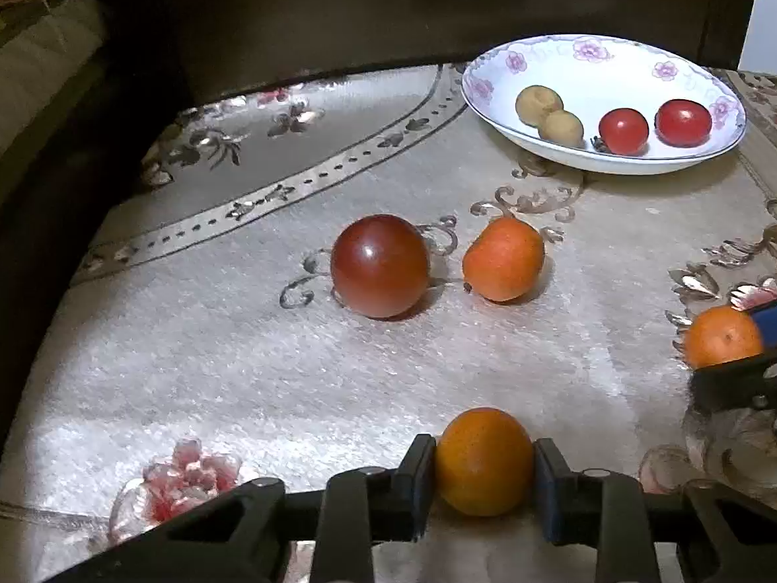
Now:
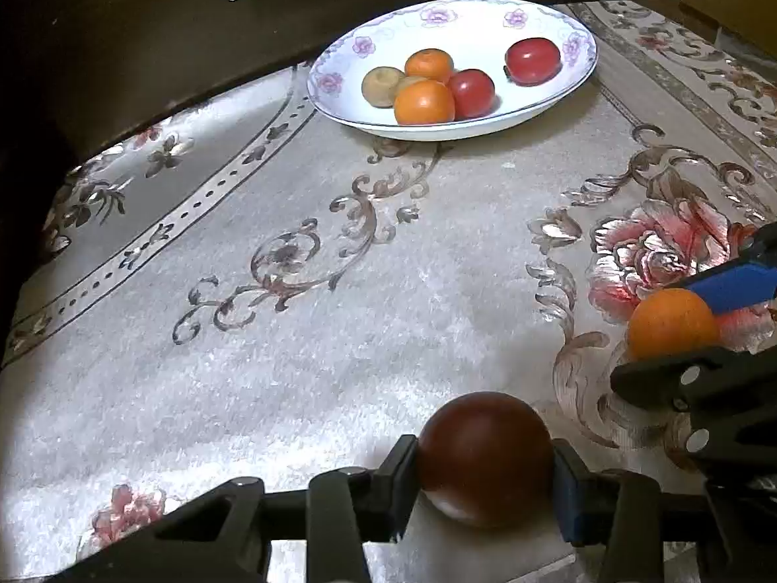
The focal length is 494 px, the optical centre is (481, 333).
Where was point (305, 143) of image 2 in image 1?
[447, 142]
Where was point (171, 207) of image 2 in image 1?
[293, 171]
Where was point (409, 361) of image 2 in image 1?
[543, 380]
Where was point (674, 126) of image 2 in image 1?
out of view
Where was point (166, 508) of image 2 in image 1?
[238, 478]
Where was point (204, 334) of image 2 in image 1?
[317, 305]
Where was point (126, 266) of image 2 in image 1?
[234, 217]
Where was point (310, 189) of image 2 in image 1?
[449, 187]
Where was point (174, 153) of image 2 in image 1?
[301, 120]
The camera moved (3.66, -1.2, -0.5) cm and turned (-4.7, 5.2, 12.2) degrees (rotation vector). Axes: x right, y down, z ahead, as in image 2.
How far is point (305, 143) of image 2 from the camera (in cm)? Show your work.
Same point in image 1: (447, 142)
Lens distortion: too large to triangulate
Estimated depth ≈ 27.7 cm
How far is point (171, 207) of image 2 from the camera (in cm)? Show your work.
Same point in image 1: (293, 171)
Lens distortion: too large to triangulate
Estimated depth ≈ 25.8 cm
